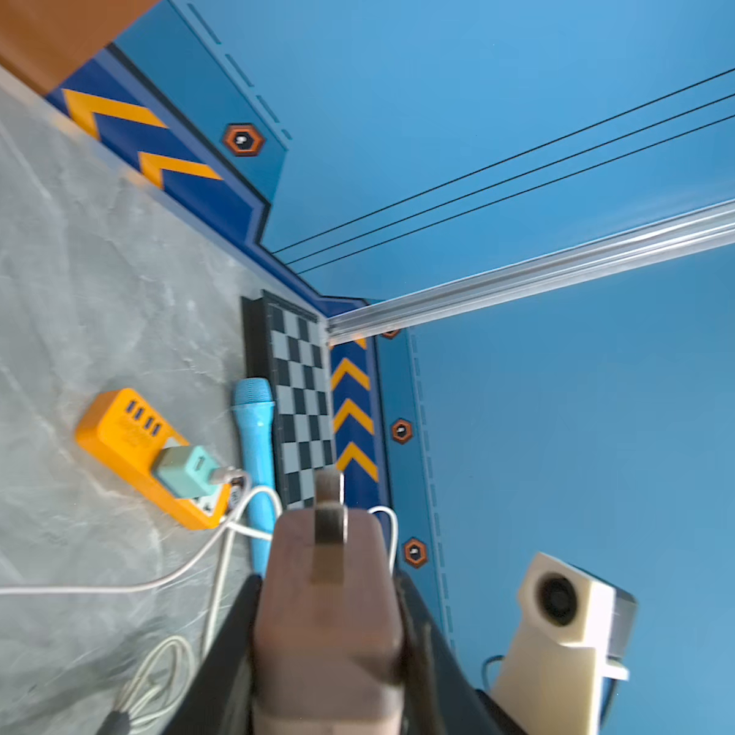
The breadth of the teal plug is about 5.0 centimeters.
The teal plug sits 33.6 centimeters from the camera.
